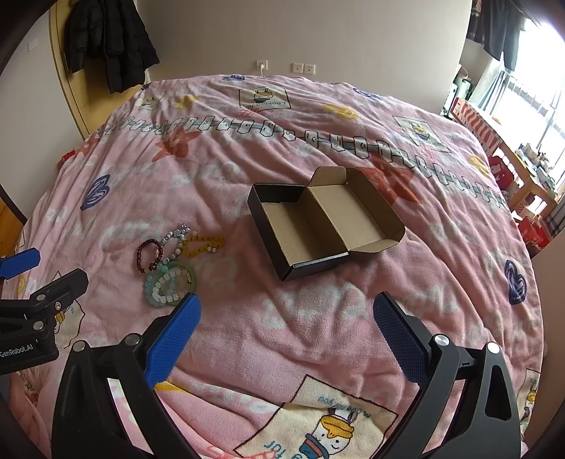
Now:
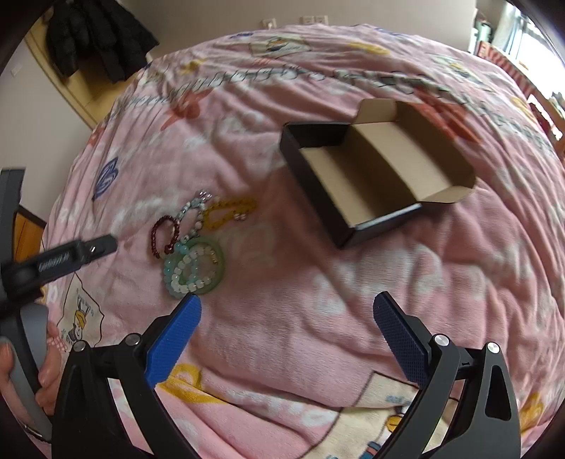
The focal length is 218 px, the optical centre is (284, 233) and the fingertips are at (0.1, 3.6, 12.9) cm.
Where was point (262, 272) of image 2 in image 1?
[224, 293]
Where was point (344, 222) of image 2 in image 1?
[286, 262]
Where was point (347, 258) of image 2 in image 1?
[289, 289]
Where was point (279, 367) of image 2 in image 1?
[233, 364]
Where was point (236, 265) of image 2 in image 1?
[205, 286]
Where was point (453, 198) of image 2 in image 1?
[378, 249]
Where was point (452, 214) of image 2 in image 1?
[378, 261]
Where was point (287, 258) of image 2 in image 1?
[244, 285]
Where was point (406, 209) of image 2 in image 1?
[336, 256]
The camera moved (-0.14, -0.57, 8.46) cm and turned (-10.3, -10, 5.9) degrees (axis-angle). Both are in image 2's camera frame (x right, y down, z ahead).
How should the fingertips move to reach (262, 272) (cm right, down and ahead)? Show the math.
Match in image 1: (224, 293)
Lens distortion: too large to triangulate
Estimated depth ≈ 23.6 cm
Right of the camera = (x - centre x) * depth / focal length = (262 - 284) * 23.6 / 218 = -2.4 cm
Down from the camera = (y - centre y) * depth / focal length = (272 - 233) * 23.6 / 218 = 4.2 cm
Offset = (right, down, depth) - fingertips = (-2.4, 4.2, 23.6) - (0.1, 3.6, 12.9) = (-2.5, 0.6, 10.7) cm
If I closed now, would that point be between the fingertips? no
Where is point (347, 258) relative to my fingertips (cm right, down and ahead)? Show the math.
Match in image 1: (289, 289)
Lens distortion: too large to triangulate
Estimated depth ≈ 22.4 cm
Right of the camera ≈ 6.7 cm
Down from the camera ≈ 2.8 cm
Offset = (right, down, depth) - fingertips = (6.7, 2.8, 22.4) - (0.1, 3.6, 12.9) = (6.6, -0.8, 9.5) cm
If I closed now, would that point be between the fingertips? no
